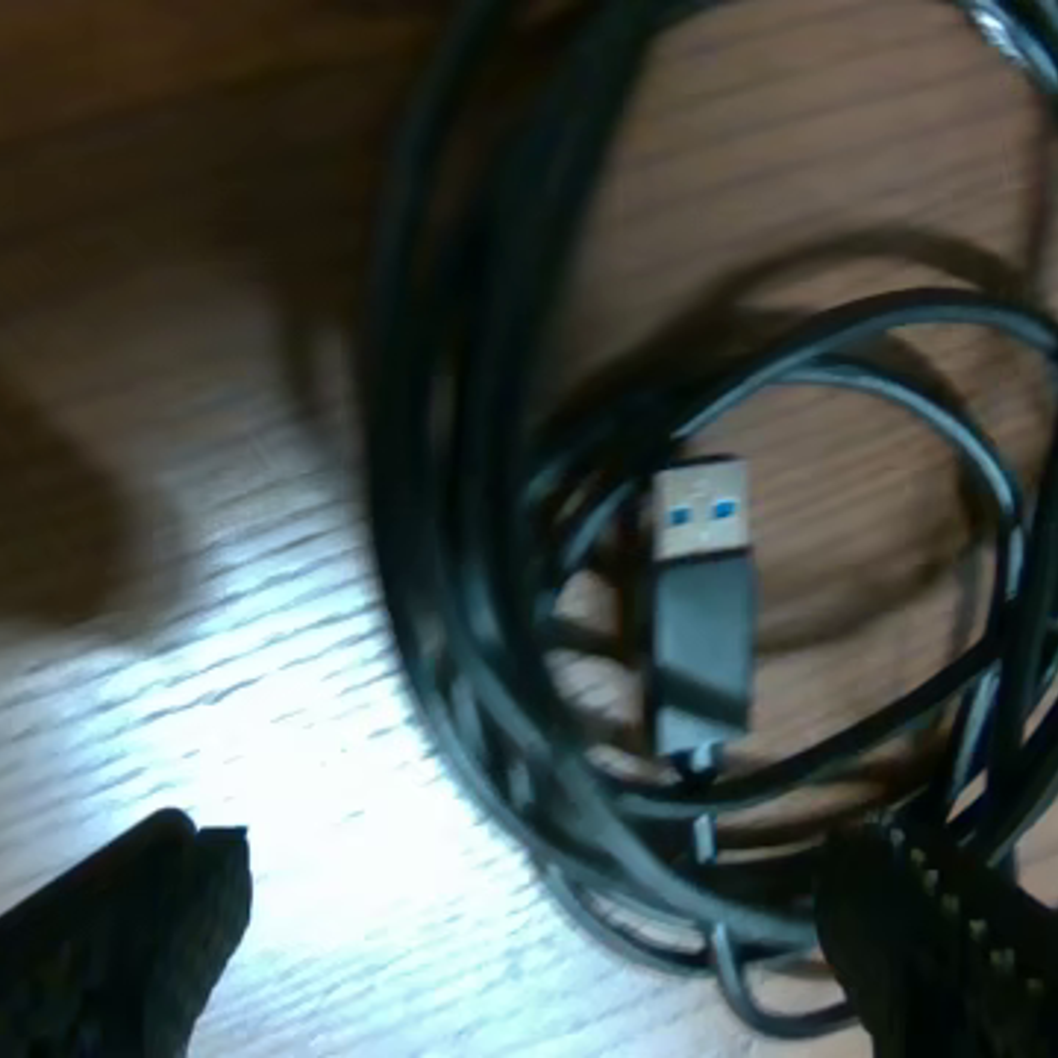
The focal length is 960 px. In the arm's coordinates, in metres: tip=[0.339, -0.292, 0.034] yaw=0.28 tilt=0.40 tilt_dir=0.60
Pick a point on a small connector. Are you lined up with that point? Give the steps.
Small connector: pixel (700, 656)
Where the gripper would land: (427, 701)
Error right in the picture ≈ 0.039 m
Error up in the picture ≈ 0.002 m
Picture right, in the arm's axes = (cos(yaw), sin(yaw)) = (cos(0.28), sin(0.28)) = (0.961, 0.276)
Picture up, in the arm's axes = (-sin(yaw), cos(yaw)) = (-0.276, 0.961)
Move = error right · picture right + error up · picture up = 0.039 · (0.961, 0.276) + 0.002 · (-0.276, 0.961) = (0.037, 0.013) m
Target = tip + move = (0.339, -0.292) + (0.037, 0.013) = (0.376, -0.279) m
Distance to move = √(0.037² + 0.013²) = 0.039 m
Lined up (within 0.02 m)? 0.039 ≥ 0.02, so no
